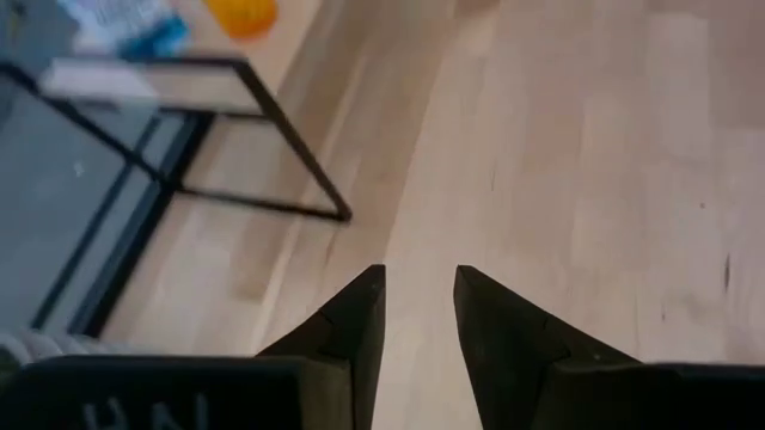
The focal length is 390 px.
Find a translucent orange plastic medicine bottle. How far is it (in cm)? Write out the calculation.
Location: (245, 17)
Endpoints: (218, 19), (275, 19)
Size in pixels = 275 - 218 = 57 px
Actual size ≈ 3.7 cm
Depth = focal length · actual size / size in pixels = 390 · 3.7 / 57 = 25.3 cm
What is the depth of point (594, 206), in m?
0.300
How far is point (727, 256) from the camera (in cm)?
26.2
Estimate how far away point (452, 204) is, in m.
0.329
